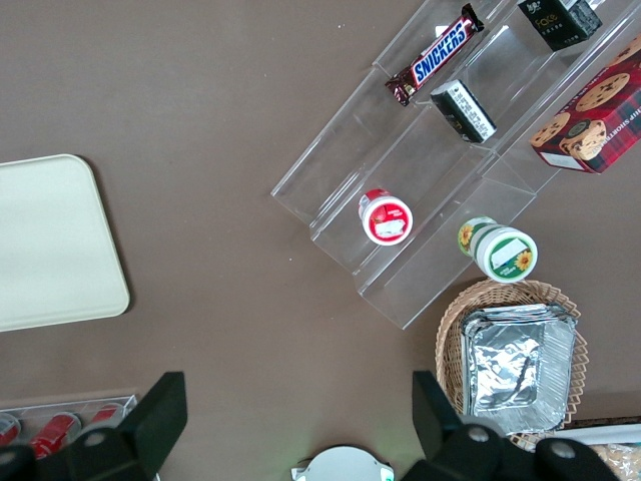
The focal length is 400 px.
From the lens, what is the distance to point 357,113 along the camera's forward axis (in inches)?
21.79

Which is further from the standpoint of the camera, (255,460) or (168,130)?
(255,460)

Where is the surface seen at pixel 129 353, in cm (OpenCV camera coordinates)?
(-32.2, 18.9, 65.3)

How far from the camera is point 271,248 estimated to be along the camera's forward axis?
0.608 m

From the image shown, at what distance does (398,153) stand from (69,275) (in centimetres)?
52.6

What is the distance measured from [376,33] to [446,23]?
0.297ft

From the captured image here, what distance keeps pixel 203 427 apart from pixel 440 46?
0.693m

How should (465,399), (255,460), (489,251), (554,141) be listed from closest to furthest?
(489,251)
(554,141)
(465,399)
(255,460)

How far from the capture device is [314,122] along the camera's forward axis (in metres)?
0.556

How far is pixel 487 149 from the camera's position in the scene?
0.533 m

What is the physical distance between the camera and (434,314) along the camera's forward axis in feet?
2.157

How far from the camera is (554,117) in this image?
53.1 centimetres

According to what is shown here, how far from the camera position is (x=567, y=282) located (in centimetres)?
64.3

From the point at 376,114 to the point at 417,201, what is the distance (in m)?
0.143

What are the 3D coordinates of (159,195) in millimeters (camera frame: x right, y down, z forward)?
(-243, -61, 581)

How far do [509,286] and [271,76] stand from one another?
0.470 meters

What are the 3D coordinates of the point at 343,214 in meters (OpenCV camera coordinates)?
(0.024, -0.033, 0.585)

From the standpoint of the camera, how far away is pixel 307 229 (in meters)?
0.603

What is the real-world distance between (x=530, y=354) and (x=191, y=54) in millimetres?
641

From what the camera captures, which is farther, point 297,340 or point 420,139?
point 297,340

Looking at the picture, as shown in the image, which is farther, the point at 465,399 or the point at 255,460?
the point at 255,460

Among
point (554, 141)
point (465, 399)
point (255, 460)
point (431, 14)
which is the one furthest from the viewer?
point (255, 460)

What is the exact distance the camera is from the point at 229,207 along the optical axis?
589 mm
